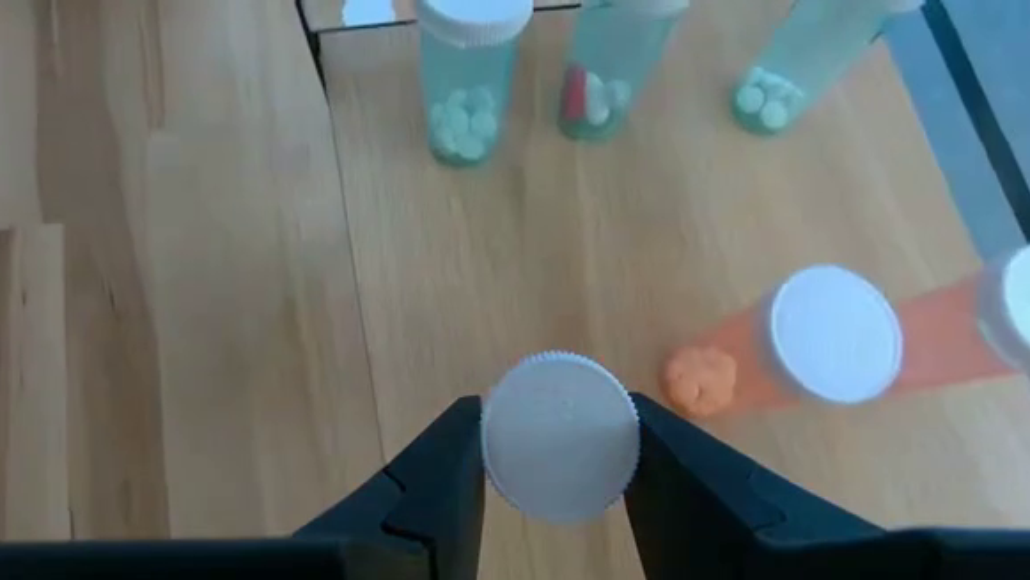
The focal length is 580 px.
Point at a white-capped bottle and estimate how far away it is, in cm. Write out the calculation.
Position in the image: (561, 437)
Endpoints: (560, 352), (560, 522)
Size in pixels = 522 − 352 = 170 px
Actual size ≈ 2.7 cm
Depth = focal length × actual size ÷ size in pixels = 580 × 2.7 ÷ 170 = 9.2 cm
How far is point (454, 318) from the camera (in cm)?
16.2
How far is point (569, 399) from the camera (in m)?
0.09
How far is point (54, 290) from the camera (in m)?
0.29
